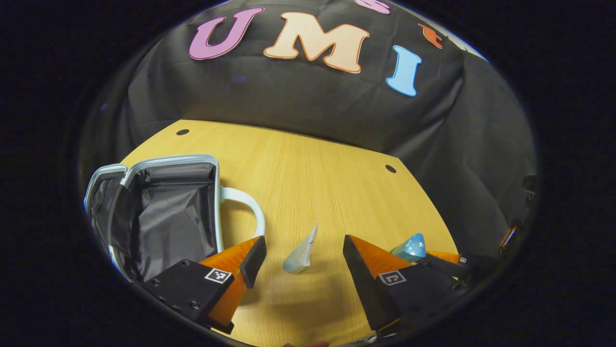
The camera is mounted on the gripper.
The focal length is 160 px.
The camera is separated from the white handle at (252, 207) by 0.222 m.
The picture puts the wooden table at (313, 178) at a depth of 0.383 m.
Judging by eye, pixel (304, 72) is 0.401 m from the camera.
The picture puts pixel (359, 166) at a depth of 0.492 m.
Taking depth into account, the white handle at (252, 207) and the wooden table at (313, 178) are 0.194 m apart.
